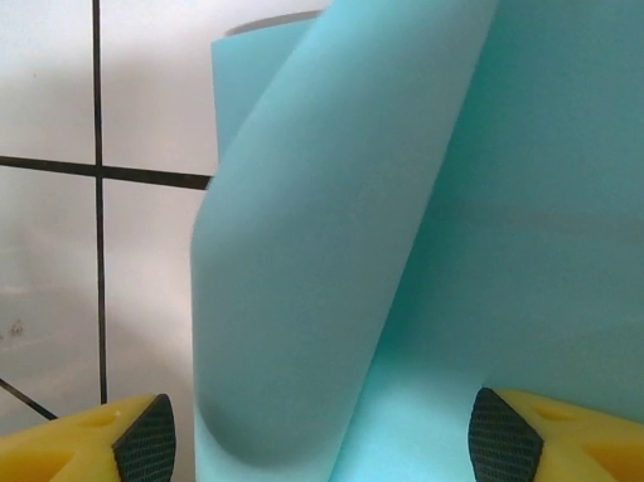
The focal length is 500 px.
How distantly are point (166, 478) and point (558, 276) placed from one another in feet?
0.26

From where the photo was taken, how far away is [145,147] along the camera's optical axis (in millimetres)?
144

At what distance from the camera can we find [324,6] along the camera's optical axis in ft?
0.34

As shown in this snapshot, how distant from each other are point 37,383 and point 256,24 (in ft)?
0.56

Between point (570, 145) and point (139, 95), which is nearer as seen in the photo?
point (570, 145)

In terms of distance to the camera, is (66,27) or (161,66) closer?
(161,66)

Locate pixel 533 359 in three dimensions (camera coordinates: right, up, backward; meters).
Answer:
(0.037, -0.021, -0.088)

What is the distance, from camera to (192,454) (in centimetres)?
14.8

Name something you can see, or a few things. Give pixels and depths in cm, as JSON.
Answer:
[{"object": "paper", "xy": [328, 242], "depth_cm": 7.8}, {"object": "tiled table", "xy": [25, 91], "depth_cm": 18.1}]

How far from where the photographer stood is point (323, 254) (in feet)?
0.26

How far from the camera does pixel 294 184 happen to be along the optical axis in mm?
76

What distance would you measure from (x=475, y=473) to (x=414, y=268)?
0.04m

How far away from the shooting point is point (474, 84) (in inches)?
3.48

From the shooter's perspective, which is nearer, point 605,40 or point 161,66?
point 605,40

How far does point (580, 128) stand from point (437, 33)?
0.03m

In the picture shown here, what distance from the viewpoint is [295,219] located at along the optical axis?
3.03 inches

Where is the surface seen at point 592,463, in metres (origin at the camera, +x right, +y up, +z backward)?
(0.035, -0.029, -0.064)

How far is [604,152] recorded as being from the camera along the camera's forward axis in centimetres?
7.8
